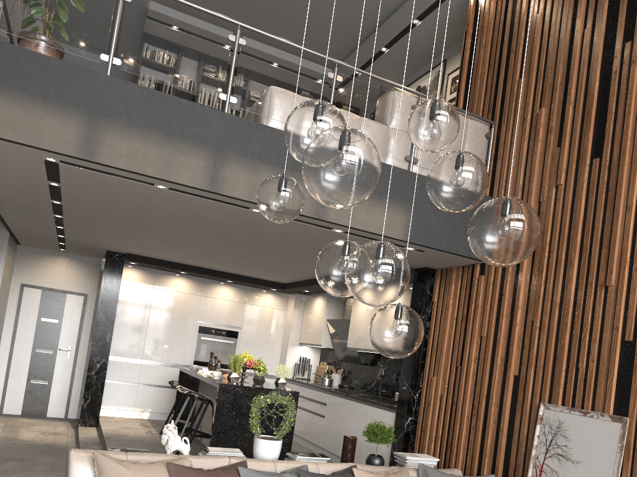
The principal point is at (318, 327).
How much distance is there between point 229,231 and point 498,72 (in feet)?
9.98

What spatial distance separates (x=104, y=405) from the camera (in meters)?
8.09

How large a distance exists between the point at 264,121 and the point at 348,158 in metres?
3.03

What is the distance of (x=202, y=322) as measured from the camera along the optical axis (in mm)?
8680

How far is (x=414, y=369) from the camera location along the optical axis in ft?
18.5

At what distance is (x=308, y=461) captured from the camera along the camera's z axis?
4163mm

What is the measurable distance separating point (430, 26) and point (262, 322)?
4914 mm

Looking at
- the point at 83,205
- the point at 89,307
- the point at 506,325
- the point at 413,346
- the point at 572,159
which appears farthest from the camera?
the point at 89,307

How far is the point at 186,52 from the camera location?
155 inches

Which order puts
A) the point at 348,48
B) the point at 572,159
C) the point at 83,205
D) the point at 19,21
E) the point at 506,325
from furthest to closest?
the point at 348,48 > the point at 83,205 > the point at 506,325 > the point at 572,159 > the point at 19,21

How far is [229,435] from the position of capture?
5646mm

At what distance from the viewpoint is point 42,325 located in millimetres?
8677

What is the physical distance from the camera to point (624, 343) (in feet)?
12.1

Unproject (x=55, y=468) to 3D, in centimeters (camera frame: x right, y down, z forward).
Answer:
(-279, 150, 577)

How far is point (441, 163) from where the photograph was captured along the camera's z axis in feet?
6.82

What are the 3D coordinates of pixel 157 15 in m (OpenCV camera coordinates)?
(-1.14, -2.21, 3.87)

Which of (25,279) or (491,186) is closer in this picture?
(491,186)

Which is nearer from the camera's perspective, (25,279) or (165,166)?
(165,166)

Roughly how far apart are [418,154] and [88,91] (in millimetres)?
2679

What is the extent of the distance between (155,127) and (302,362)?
223 inches

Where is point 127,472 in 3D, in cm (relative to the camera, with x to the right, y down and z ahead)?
(-109, 83, 311)

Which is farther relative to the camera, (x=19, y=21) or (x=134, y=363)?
(x=134, y=363)

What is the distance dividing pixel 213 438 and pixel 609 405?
143 inches
